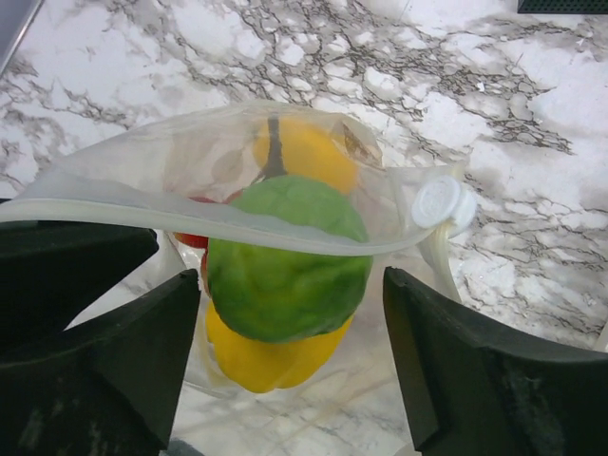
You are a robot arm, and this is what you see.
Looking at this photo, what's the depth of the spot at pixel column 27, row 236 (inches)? 3.2 in from the camera.
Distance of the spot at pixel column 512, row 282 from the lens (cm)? 29.7 cm.
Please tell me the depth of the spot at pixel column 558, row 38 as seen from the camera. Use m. Approximately 0.311 m.
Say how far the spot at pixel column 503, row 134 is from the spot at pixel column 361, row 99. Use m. I get 0.124 m.
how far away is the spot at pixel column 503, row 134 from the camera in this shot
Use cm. 31.0 cm or so.
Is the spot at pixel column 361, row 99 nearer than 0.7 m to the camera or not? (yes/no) Yes.
